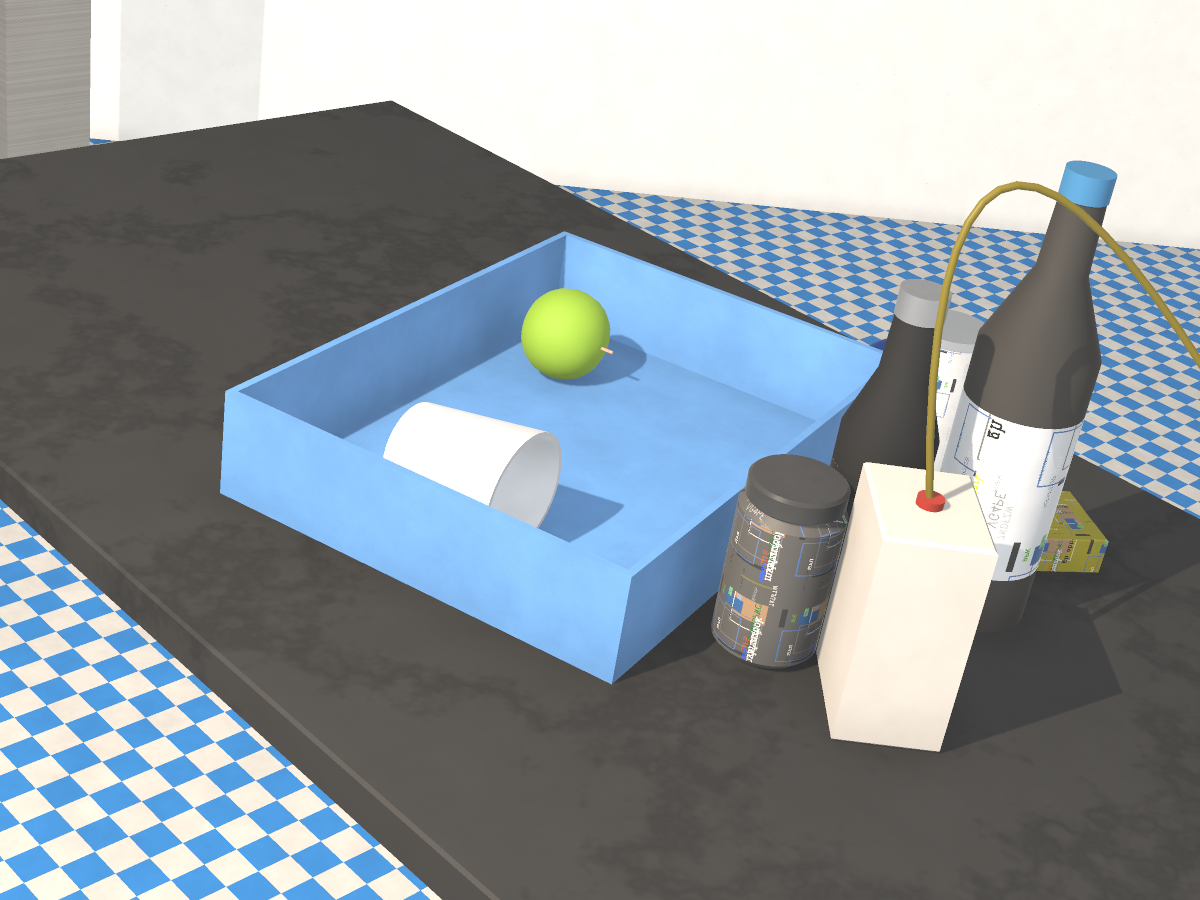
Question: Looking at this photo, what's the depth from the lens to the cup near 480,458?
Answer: Around 1.097 metres.

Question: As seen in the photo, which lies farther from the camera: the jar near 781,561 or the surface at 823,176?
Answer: The surface at 823,176.

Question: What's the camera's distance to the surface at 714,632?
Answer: Around 1.091 metres.

